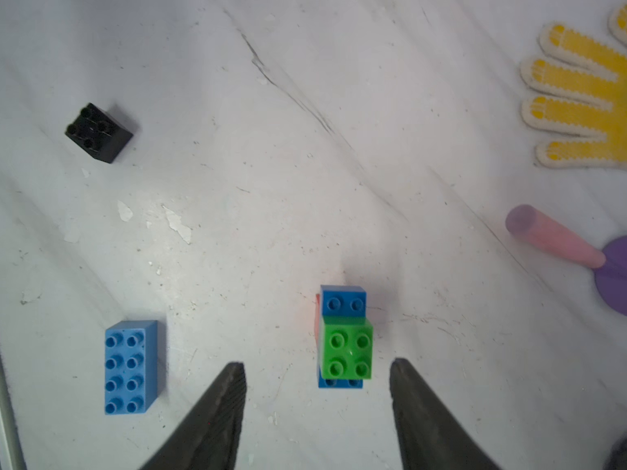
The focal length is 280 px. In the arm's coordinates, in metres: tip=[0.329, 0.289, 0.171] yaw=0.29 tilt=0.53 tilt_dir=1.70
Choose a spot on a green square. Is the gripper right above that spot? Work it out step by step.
Green square: at (344, 349)
Where the gripper would land: (300, 290)
Error right in the image: about 0.025 m
Error up in the image: about -0.021 m
Image right, in the arm's axes = (cos(yaw), sin(yaw)) = (cos(0.29), sin(0.29)) = (0.958, 0.286)
Image up, in the arm's axes = (-sin(yaw), cos(yaw)) = (-0.286, 0.958)
Move = error right * image right + error up * image up = 0.025 * (0.958, 0.286) + (-0.021) * (-0.286, 0.958) = (0.030, -0.013) m
Target = tip + move = (0.329, 0.289) + (0.030, -0.013) = (0.359, 0.276) m
Distance to move = sqrt(0.030^2 + (-0.013)^2) = 0.033 m
Lined up (within 0.02 m)? 0.033 >= 0.02, so no
